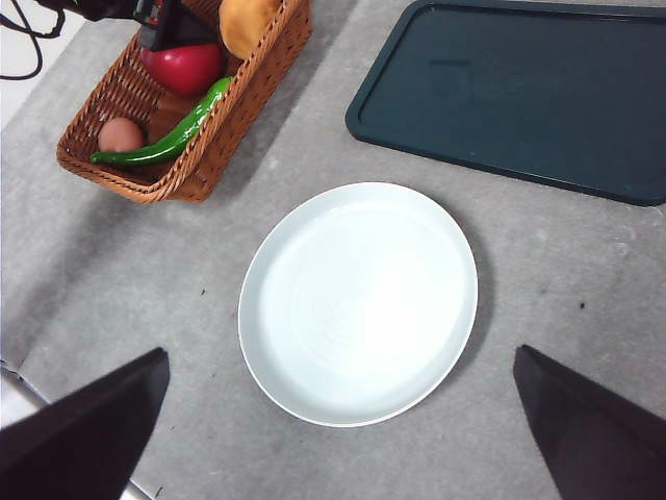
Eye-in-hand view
I need to move sideways to line up with the tomato at (185, 67), and the move is 6.2 inches to the left.
Aiming the tool tip at the long green pepper at (172, 140) without moving forward requires 6.4 inches to the left and 0.2 inches up.
Taken left-right from the claw, the basket at (234, 121) is located 4.0 inches to the left.
The tomato at (185, 67) lies ahead of the gripper tips, along the gripper axis, by 16.0 inches.
Ignoring sideways offset, the long green pepper at (172, 140) is ahead of the fingertips along the gripper's axis by 14.1 inches.
For the arm to point straight at the basket at (234, 121), its up/down shift in the gripper's own frame is 0.9 inches up.
Viewed through the wrist-mounted camera, the tomato at (185, 67) is displaced vertically from the gripper's boresight by 2.8 inches up.
